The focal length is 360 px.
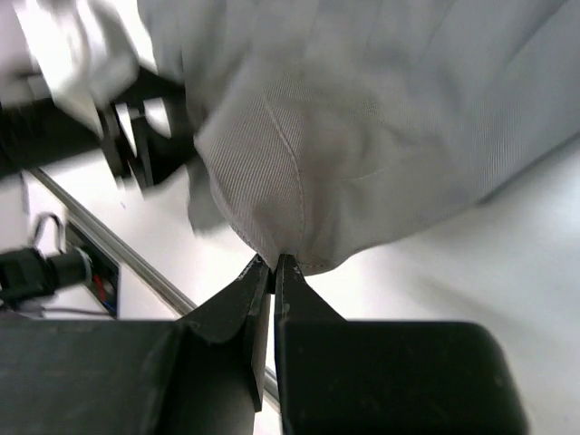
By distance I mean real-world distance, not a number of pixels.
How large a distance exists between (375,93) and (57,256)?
56.5cm

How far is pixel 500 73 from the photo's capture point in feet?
0.649

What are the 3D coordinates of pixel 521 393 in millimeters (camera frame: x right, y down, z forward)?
(147, 108, 221)

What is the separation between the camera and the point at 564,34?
0.176 metres

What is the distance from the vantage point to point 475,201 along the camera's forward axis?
0.717ft

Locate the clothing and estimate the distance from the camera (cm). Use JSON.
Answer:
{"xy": [362, 127], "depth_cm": 23.0}

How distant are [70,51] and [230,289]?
0.197 meters

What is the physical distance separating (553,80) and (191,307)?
0.412 metres

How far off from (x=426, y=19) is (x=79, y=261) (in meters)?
0.601

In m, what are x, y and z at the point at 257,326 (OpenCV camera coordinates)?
(-0.008, 0.028, 0.094)

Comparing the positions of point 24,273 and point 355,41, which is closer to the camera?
point 355,41

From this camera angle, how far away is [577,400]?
20.5cm

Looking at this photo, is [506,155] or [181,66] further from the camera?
[181,66]

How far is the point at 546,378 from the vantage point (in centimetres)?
21.2

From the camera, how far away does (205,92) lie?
0.959ft

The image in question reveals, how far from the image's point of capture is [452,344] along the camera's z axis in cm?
3.4

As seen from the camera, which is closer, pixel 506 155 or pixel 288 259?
pixel 288 259

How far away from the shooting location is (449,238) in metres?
0.234
